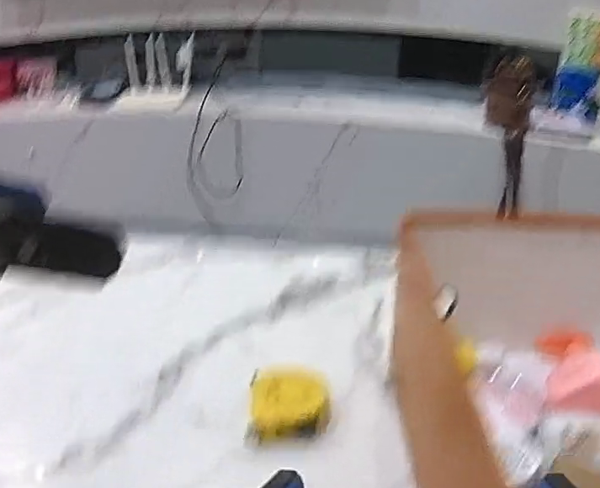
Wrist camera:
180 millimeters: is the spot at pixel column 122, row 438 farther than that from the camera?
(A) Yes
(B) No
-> (A)
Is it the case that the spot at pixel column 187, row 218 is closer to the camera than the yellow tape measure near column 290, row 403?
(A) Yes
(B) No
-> (B)
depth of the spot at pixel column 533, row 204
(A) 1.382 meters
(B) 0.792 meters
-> (A)
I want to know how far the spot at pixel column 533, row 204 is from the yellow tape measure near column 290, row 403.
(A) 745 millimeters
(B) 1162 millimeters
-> (B)
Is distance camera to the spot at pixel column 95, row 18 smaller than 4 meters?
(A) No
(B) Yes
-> (B)
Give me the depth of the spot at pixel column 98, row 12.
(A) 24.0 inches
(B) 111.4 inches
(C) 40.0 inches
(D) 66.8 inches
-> (D)
